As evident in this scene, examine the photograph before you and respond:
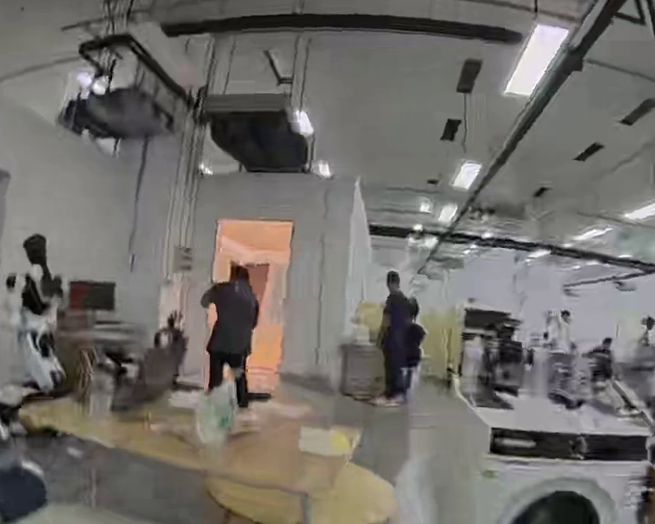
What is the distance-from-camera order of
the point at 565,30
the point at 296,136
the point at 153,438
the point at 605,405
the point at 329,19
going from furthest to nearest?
the point at 296,136 → the point at 329,19 → the point at 565,30 → the point at 605,405 → the point at 153,438

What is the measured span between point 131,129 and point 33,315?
3331 millimetres

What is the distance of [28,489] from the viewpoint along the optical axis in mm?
1312

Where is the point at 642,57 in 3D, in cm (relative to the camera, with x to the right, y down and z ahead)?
(429.4, -310.1, 493.6)

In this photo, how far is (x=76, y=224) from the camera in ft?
15.833

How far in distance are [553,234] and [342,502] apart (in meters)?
8.161

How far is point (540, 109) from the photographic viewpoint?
448.2 cm

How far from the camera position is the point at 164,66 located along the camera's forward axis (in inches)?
157.11

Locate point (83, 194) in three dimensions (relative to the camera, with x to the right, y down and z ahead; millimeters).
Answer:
(-2953, -926, 4971)

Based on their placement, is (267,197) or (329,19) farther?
(267,197)

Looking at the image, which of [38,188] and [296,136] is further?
[296,136]

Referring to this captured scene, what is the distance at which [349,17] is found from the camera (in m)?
3.582

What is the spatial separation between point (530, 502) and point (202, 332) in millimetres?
5496

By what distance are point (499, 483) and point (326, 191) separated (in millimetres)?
5419

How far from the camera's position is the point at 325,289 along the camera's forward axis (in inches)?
241.43

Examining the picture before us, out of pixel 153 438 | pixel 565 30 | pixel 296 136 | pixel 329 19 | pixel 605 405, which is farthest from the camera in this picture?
pixel 296 136

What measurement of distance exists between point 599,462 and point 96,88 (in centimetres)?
572.6

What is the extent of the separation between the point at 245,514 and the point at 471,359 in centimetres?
157.6

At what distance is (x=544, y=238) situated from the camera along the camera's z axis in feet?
26.839

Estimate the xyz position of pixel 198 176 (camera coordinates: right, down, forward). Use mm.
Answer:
(-1840, -1266, 6253)

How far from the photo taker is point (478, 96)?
7.012 metres

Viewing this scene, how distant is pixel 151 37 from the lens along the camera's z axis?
346.1 centimetres

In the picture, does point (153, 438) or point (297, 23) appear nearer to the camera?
point (153, 438)
